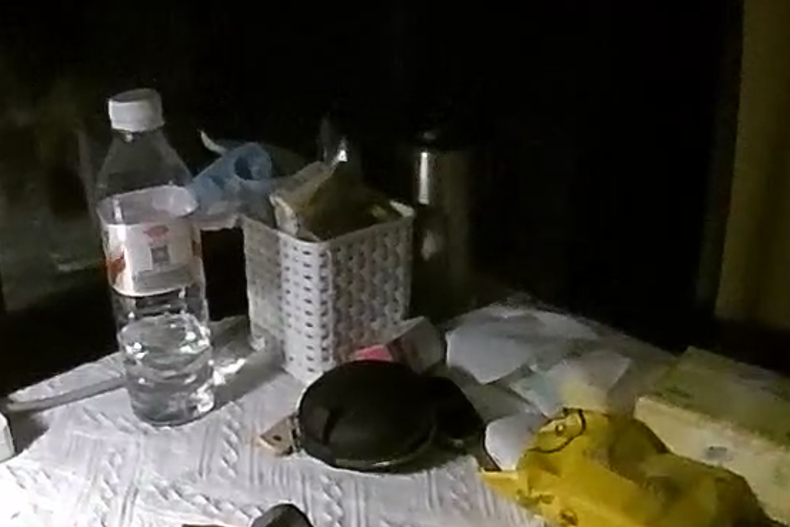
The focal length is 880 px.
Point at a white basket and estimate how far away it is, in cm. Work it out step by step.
Location: (333, 297)
Edges: (249, 302), (408, 287)
Size in the image = sqrt((408 - 249)^2 + (302 - 287)^2) = 160 px
True size: about 11.9 cm
Distance = focal length * true size / size in the image = 880 * 11.9 / 160 = 65.5 cm
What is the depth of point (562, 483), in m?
0.464
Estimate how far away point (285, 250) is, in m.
0.605
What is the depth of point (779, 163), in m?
0.757
